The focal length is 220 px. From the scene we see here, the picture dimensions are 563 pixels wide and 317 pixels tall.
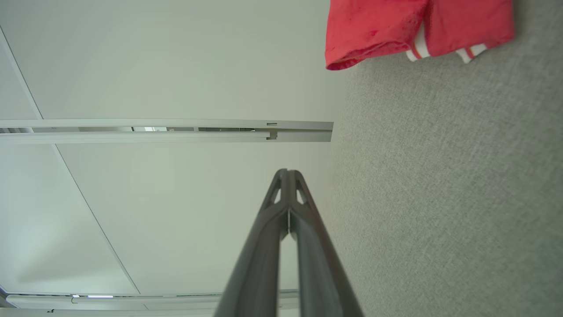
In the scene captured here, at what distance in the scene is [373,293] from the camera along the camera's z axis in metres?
0.253

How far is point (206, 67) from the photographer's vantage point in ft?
1.433

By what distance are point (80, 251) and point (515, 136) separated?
0.963 m

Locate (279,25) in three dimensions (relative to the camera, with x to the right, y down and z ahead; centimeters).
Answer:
(-0.1, -25.9, 42.6)

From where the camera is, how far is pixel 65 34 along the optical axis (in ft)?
1.287

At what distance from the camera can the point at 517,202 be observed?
0.350 feet

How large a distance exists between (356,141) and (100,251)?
2.597 ft

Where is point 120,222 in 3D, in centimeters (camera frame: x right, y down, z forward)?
(-44.2, 18.2, 58.8)

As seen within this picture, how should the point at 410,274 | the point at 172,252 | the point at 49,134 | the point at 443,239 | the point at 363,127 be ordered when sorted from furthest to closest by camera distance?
the point at 172,252 > the point at 49,134 > the point at 363,127 > the point at 410,274 > the point at 443,239

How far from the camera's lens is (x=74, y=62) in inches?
16.27

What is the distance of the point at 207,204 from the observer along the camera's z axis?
1.909 feet

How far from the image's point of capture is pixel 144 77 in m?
0.436

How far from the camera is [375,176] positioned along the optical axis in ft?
0.811

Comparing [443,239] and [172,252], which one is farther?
[172,252]

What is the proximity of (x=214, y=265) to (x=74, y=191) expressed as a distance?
1.445ft

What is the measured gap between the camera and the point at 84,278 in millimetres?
688

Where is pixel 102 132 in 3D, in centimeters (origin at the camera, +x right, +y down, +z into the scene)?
(-39.8, -5.3, 47.5)

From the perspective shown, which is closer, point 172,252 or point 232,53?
point 232,53

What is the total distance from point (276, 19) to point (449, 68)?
14.51 inches

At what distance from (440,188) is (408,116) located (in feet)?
0.227

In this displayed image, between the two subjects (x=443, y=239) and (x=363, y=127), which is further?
(x=363, y=127)

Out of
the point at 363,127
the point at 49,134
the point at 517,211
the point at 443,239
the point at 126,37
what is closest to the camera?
the point at 517,211

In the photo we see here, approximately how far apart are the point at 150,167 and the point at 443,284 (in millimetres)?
576
